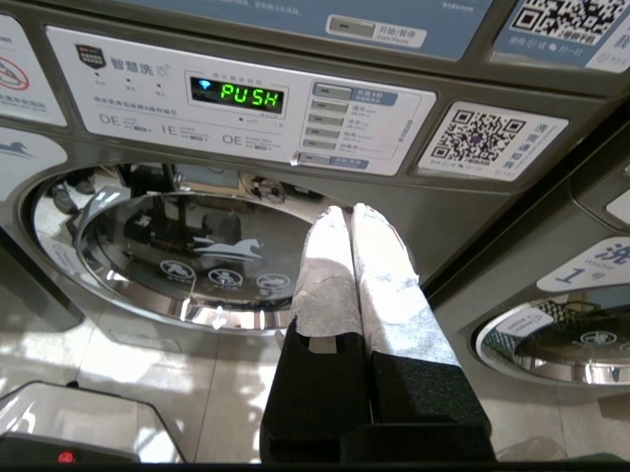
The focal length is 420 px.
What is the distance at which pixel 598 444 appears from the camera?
1193 millimetres

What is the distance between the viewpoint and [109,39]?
289mm

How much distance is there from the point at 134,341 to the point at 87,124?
809 mm

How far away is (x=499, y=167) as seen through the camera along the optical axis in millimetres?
400

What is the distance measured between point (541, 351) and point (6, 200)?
0.878 meters

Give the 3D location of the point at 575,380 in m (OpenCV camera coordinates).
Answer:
(0.540, 0.301, 0.883)

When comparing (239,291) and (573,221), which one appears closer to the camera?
(573,221)

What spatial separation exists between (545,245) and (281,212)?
31.8 centimetres

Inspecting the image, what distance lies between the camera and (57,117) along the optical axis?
0.363 metres

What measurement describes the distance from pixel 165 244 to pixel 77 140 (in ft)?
0.744

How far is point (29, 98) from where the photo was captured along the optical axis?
0.346 m

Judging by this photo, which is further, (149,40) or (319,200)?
(319,200)

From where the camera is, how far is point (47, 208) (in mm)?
516

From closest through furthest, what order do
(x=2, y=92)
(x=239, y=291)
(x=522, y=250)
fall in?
(x=2, y=92) → (x=522, y=250) → (x=239, y=291)

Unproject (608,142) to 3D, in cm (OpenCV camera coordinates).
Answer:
(27.9, -8.9, 40.4)

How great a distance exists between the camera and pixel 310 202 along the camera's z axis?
18.79 inches

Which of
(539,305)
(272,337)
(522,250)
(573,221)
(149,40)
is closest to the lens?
(149,40)

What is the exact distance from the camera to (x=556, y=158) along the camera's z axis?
391mm

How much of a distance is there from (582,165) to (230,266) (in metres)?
0.464

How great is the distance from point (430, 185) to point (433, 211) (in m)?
0.050

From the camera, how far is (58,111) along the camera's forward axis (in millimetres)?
356

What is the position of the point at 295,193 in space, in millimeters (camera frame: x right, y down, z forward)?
(-21, -46, 464)

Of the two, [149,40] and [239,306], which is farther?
[239,306]
